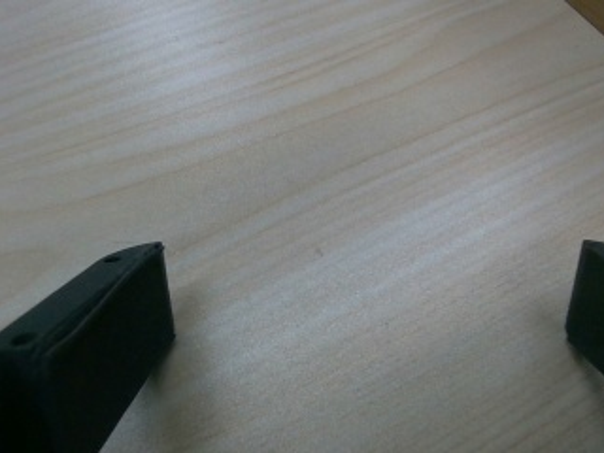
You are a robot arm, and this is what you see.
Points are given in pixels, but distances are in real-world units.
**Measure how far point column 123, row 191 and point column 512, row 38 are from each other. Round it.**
14 centimetres

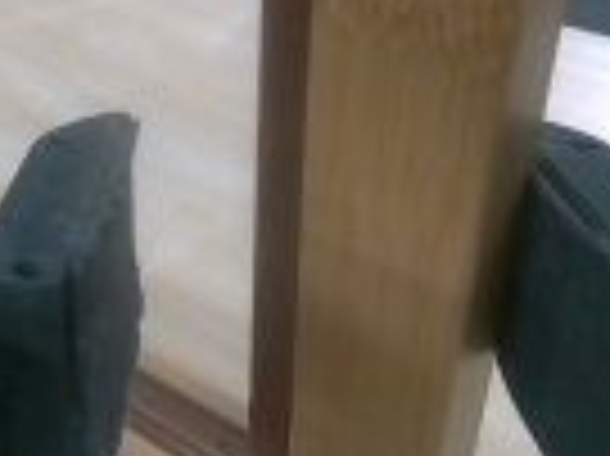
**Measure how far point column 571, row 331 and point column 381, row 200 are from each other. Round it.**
2 centimetres

